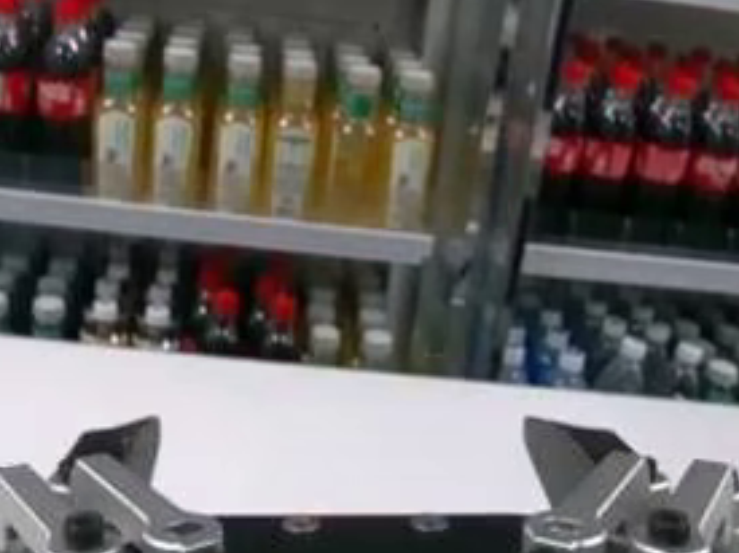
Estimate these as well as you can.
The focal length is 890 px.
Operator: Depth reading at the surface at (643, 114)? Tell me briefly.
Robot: Approximately 45.9 inches.
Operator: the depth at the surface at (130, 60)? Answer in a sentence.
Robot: The camera is 40.5 inches from the surface at (130, 60).
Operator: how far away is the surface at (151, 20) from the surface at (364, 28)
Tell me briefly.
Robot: ~13.5 inches
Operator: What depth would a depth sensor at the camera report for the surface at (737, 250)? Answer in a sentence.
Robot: The surface at (737, 250) sits about 48.3 inches away.
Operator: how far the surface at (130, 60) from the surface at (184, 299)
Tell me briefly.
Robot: 14.0 inches
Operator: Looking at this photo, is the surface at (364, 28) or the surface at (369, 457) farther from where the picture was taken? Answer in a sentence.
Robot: I'd go with the surface at (364, 28).
